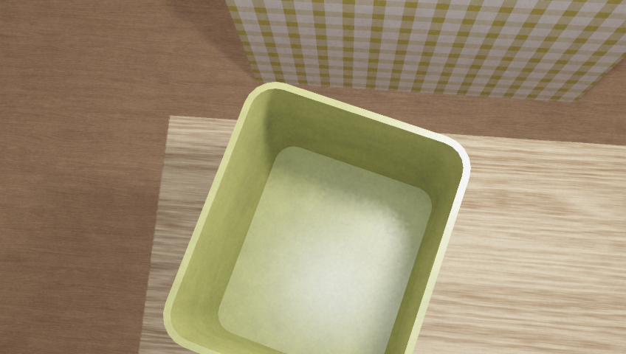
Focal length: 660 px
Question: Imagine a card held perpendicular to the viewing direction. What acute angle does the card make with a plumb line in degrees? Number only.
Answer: 78

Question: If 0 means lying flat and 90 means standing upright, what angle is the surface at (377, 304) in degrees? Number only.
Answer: 0

